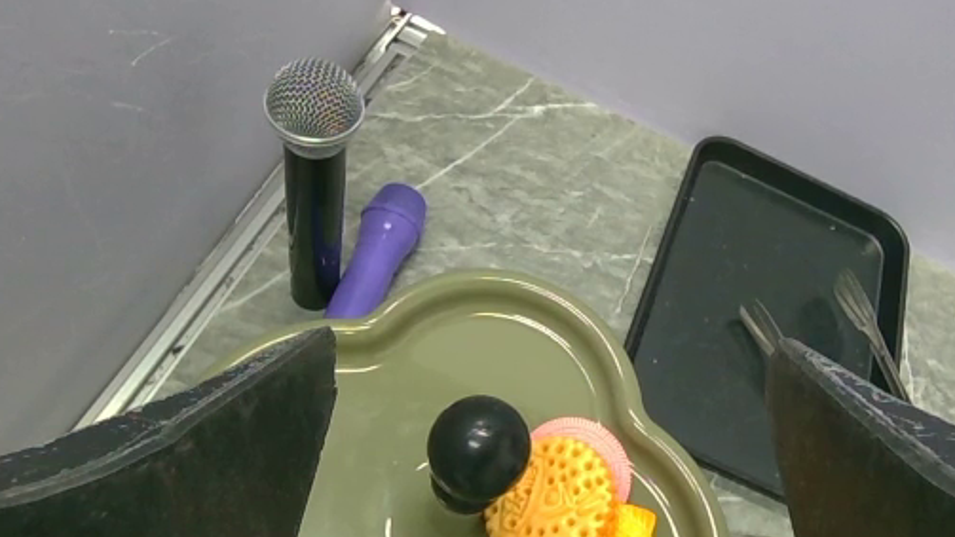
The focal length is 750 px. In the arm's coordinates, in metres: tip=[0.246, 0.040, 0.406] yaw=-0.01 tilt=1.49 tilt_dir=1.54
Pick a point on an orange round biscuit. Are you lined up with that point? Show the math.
Orange round biscuit: at (549, 524)
Where the gripper would land if lowered vertically: (484, 462)
Offset right in the image ≈ 0.032 m
Offset up in the image ≈ -0.001 m
Image right, in the arm's axes = (cos(yaw), sin(yaw)) = (cos(-0.01), sin(-0.01)) = (1.000, -0.010)
Image up, in the arm's axes = (-sin(yaw), cos(yaw)) = (0.010, 1.000)
Move = offset right × image right + offset up × image up = 0.032 × (1.000, -0.010) + (-0.001) × (0.010, 1.000) = (0.032, -0.001) m
Goal = tip + move = (0.246, 0.040) + (0.032, -0.001) = (0.278, 0.039) m
Distance to move = √(0.032² + (-0.001)²) = 0.032 m
Lined up (within 0.02 m)? 0.032 ≥ 0.02, so no
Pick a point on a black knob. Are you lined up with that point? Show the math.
Black knob: at (477, 437)
Where the gripper would land if lowered vertically: (484, 462)
Offset right in the image ≈ -0.003 m
Offset up in the image ≈ 0.006 m
Image right, in the arm's axes = (cos(yaw), sin(yaw)) = (cos(-0.01), sin(-0.01)) = (1.000, -0.010)
Image up, in the arm's axes = (-sin(yaw), cos(yaw)) = (0.010, 1.000)
Move = offset right × image right + offset up × image up = -0.003 × (1.000, -0.010) + 0.006 × (0.010, 1.000) = (-0.003, 0.006) m
Goal = tip + move = (0.246, 0.040) + (-0.003, 0.006) = (0.243, 0.046) m
Distance to move = √((-0.003)² + 0.006²) = 0.007 m
Lined up (within 0.02 m)? 0.007 < 0.02, so yes
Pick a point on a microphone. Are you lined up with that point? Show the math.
Microphone: at (312, 97)
Where the gripper would land if lowered vertically: (484, 462)
Offset right in the image ≈ -0.092 m
Offset up in the image ≈ 0.225 m
Image right, in the arm's axes = (cos(yaw), sin(yaw)) = (cos(-0.01), sin(-0.01)) = (1.000, -0.010)
Image up, in the arm's axes = (-sin(yaw), cos(yaw)) = (0.010, 1.000)
Move = offset right × image right + offset up × image up = -0.092 × (1.000, -0.010) + 0.225 × (0.010, 1.000) = (-0.090, 0.226) m
Goal = tip + move = (0.246, 0.040) + (-0.090, 0.226) = (0.156, 0.266) m
Distance to move = √((-0.090)² + 0.226²) = 0.243 m
Lined up (within 0.02 m)? 0.243 ≥ 0.02, so no
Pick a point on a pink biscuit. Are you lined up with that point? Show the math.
Pink biscuit: at (570, 427)
Where the gripper would land if lowered vertically: (484, 462)
Offset right in the image ≈ 0.044 m
Offset up in the image ≈ 0.041 m
Image right, in the arm's axes = (cos(yaw), sin(yaw)) = (cos(-0.01), sin(-0.01)) = (1.000, -0.010)
Image up, in the arm's axes = (-sin(yaw), cos(yaw)) = (0.010, 1.000)
Move = offset right × image right + offset up × image up = 0.044 × (1.000, -0.010) + 0.041 × (0.010, 1.000) = (0.044, 0.041) m
Goal = tip + move = (0.246, 0.040) + (0.044, 0.041) = (0.290, 0.081) m
Distance to move = √(0.044² + 0.041²) = 0.060 m
Lined up (within 0.02 m)? 0.060 ≥ 0.02, so no
